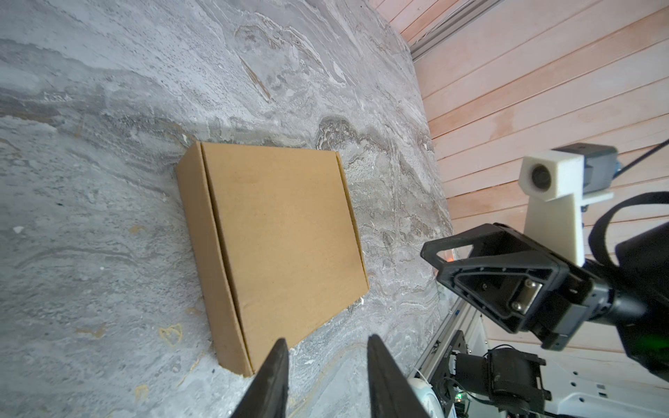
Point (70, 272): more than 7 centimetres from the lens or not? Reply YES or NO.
YES
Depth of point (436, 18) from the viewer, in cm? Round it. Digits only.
64
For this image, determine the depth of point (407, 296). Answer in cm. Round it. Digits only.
42
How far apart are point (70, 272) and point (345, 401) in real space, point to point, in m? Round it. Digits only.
0.28
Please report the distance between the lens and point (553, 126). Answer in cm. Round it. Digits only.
57
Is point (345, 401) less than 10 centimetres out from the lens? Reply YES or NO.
NO
